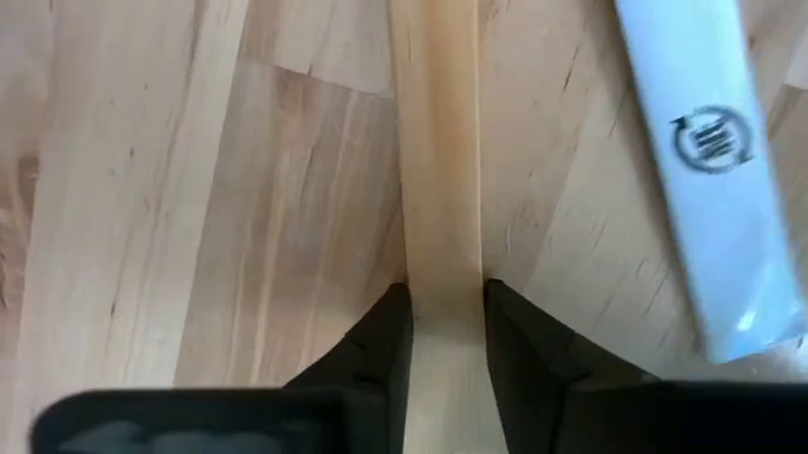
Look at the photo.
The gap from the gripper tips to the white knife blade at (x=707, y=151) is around 7 cm.
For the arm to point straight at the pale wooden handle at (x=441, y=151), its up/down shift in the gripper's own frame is 4 cm up.
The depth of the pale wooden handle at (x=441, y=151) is 10 cm.
